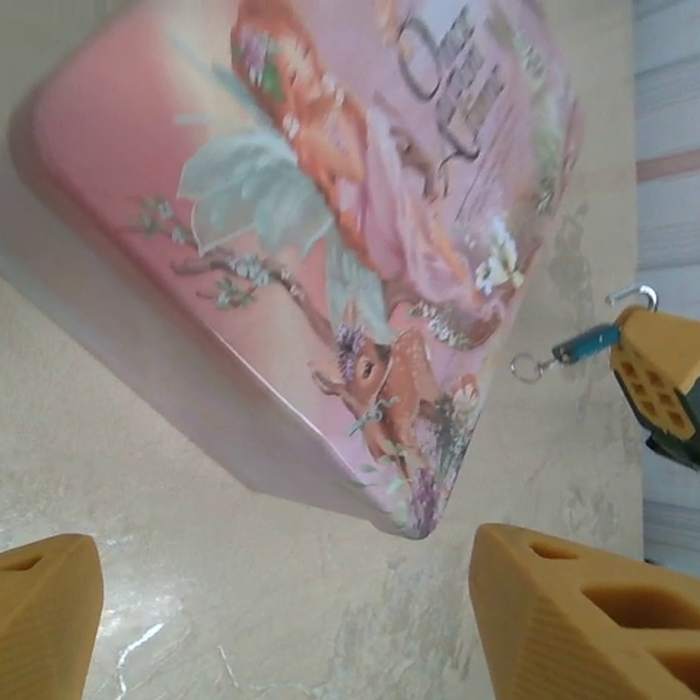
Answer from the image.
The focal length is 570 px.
how far forward must the claw go to be level with the padlock at [584, 346]
[centimetres] Leave out the unit. 18.0
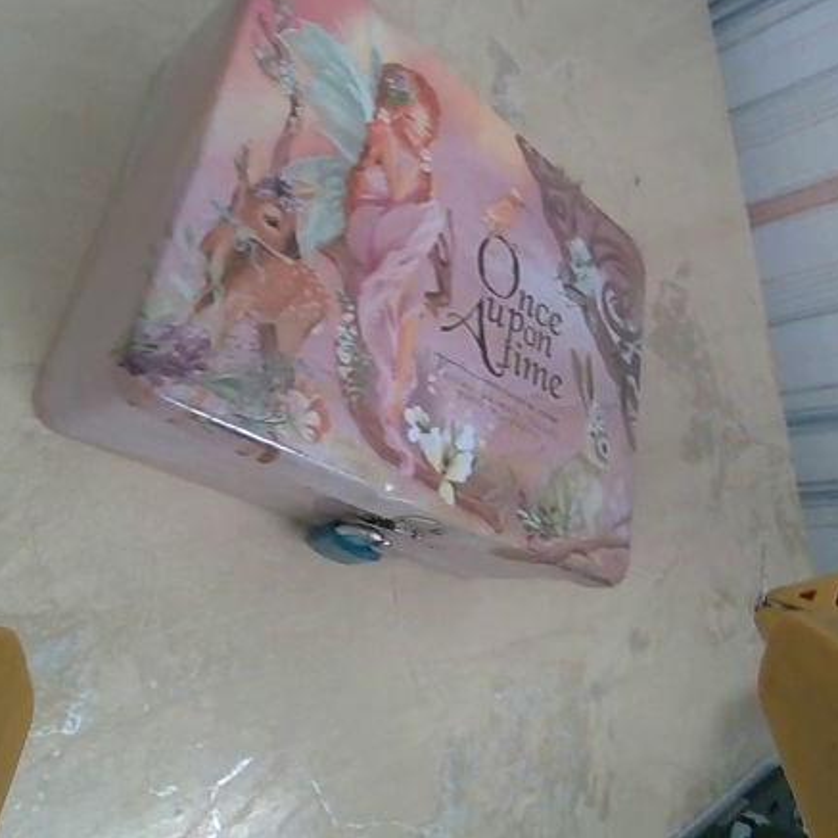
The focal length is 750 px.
how far forward must the claw go to be level with the small bluish-grey padlock at [346, 539]
[centimetres] Leave out the unit. 16.0
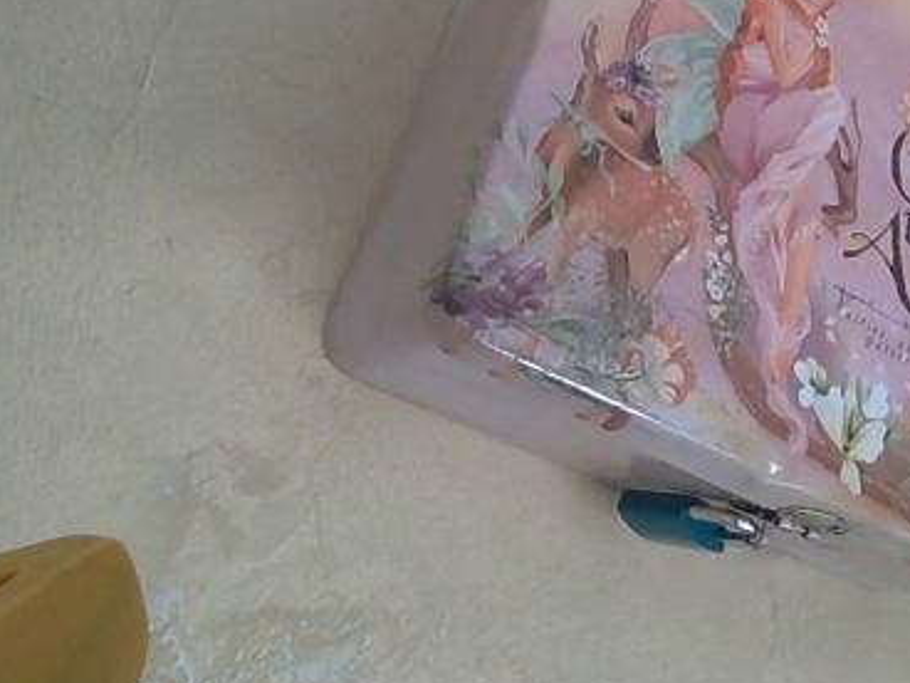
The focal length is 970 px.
how far forward must the claw go to be level with the padlock at [676, 520]
[centimetres] Leave out the unit. 14.2
